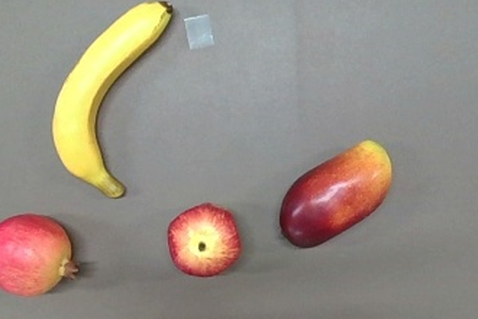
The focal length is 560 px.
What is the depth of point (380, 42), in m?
0.535
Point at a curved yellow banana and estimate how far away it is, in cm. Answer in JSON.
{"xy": [94, 94], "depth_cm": 52.1}
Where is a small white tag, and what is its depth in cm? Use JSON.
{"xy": [199, 31], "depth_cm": 53.8}
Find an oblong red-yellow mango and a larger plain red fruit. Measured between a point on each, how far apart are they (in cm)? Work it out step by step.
Oblong red-yellow mango: pixel (335, 195), depth ≈ 50.2 cm
Larger plain red fruit: pixel (29, 255), depth ≈ 50.5 cm
Difference in the image plane ≈ 28.0 cm
Depth difference = 50.5 - 50.2 = 0.3 cm
Total distance = √(difference in the image plane² + depth difference²) = √(28.0² + 0.3²) = 28.0 cm
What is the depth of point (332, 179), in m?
0.505
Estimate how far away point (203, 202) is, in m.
0.560
